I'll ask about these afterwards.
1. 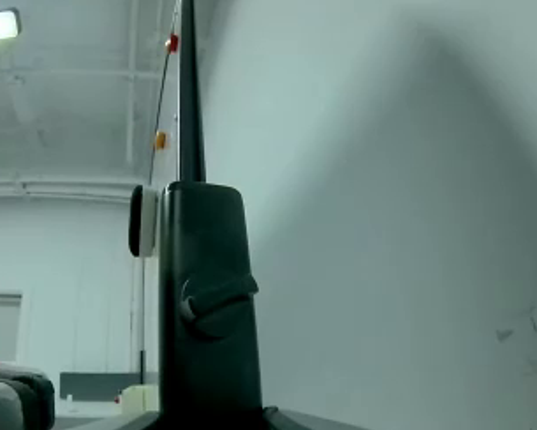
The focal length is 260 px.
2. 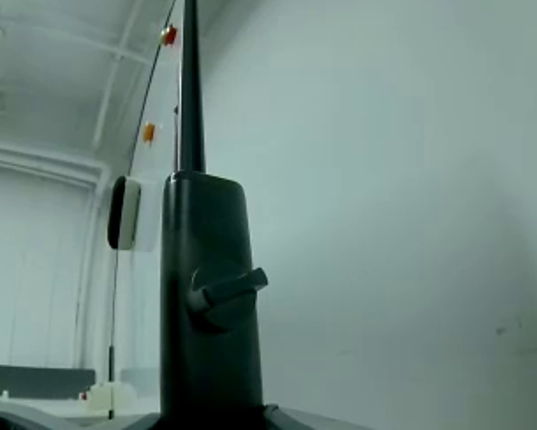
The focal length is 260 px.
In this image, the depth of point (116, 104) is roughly 200.9 centimetres.
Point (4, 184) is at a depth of 159.0 centimetres.
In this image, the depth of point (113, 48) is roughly 139.4 centimetres.
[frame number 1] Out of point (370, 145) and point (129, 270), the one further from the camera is point (129, 270).
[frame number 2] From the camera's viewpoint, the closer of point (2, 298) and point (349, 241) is point (349, 241).
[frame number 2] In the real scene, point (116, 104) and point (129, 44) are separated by 53.7 centimetres, point to point.
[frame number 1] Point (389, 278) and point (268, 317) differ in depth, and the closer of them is point (389, 278).
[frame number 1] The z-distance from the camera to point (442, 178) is 29.0 centimetres.
